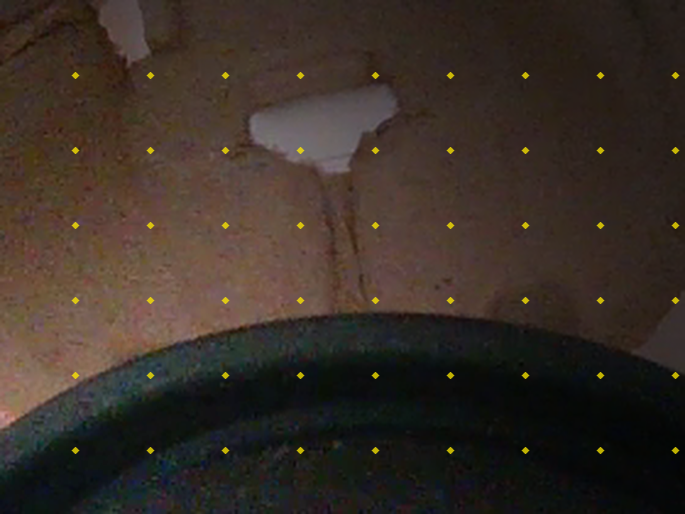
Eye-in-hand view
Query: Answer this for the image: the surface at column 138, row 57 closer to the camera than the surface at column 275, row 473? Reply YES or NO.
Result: NO
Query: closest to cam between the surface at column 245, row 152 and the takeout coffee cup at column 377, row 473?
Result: takeout coffee cup at column 377, row 473
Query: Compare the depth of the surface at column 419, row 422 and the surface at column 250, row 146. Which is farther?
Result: surface at column 250, row 146
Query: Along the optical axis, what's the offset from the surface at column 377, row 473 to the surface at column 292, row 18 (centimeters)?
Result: 8.1
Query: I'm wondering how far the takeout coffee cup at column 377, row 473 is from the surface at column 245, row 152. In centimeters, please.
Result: 9.4
